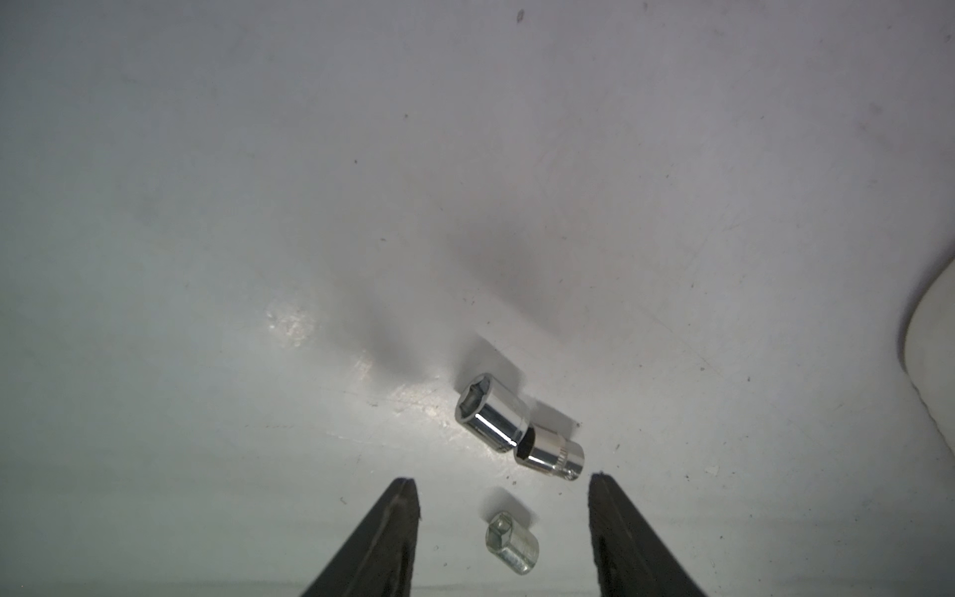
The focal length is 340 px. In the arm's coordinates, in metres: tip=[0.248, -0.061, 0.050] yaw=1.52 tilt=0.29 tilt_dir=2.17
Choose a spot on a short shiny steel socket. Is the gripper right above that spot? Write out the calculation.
Short shiny steel socket: pixel (492, 411)
Going straight down, the gripper lands at: (473, 432)
Gap right in the image: about 0.007 m
Gap up in the image: about 0.006 m
Image right, in the arm's axes = (cos(yaw), sin(yaw)) = (cos(1.52), sin(1.52)) = (0.051, 0.999)
Image up, in the arm's axes = (-sin(yaw), cos(yaw)) = (-0.999, 0.051)
Move = gap right * image right + gap up * image up = 0.007 * (0.051, 0.999) + 0.006 * (-0.999, 0.051) = (-0.006, 0.007) m
New position = tip + move = (0.248, -0.061) + (-0.006, 0.007) = (0.242, -0.054) m
Distance to move = sqrt((-0.006)^2 + 0.007^2) = 0.009 m
Lined up (within 0.02 m)? 0.009 < 0.02, so yes
